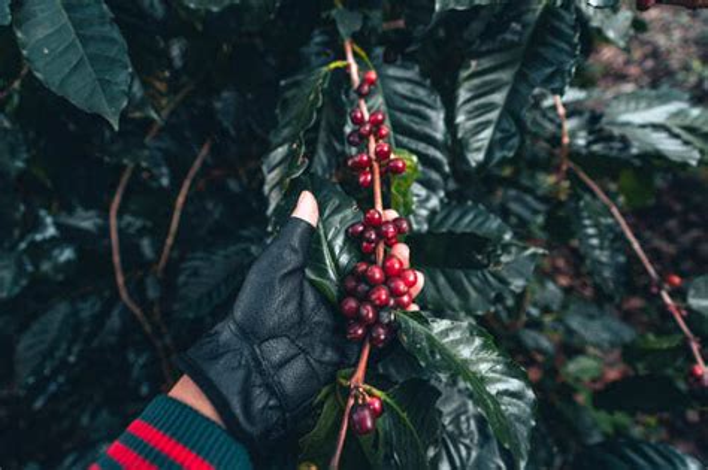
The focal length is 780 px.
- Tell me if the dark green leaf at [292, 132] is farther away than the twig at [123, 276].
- No.
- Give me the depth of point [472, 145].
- Roughly 56.9 cm.
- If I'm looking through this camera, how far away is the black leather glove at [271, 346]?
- Roughly 54.1 cm.
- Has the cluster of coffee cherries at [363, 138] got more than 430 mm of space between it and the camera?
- Yes.
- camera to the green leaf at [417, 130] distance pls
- Roughly 59.6 cm.
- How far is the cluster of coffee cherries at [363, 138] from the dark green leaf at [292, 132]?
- Roughly 5.4 cm.
